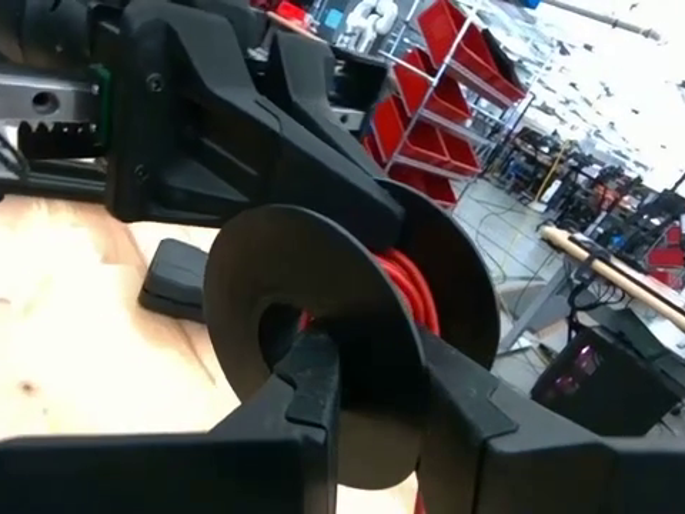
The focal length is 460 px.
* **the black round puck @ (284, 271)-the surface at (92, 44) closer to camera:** black round puck @ (284, 271)
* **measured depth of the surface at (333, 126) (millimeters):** 129
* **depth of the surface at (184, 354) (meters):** 0.41
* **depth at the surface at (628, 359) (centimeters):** 207
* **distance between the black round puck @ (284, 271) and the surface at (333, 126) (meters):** 0.05
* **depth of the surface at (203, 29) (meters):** 0.12
